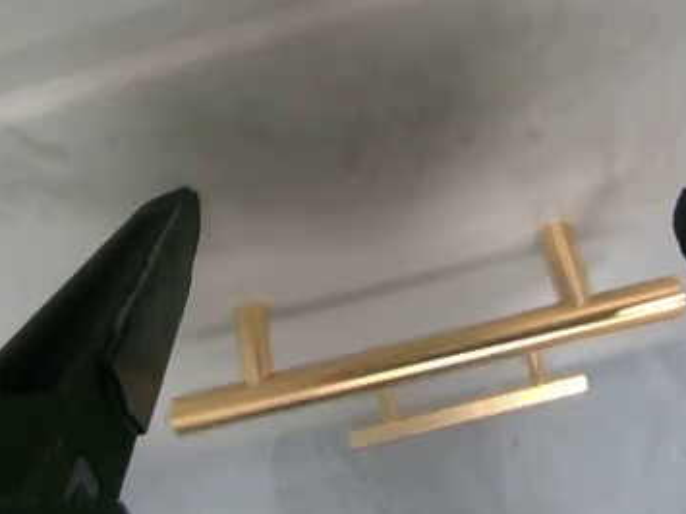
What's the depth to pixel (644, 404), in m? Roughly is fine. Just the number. 0.58
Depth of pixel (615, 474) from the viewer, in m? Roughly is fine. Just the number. 0.57
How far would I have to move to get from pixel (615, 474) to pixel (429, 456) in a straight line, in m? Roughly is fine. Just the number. 0.17
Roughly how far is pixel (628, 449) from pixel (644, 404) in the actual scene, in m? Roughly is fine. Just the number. 0.04
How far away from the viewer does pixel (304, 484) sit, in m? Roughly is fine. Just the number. 0.65
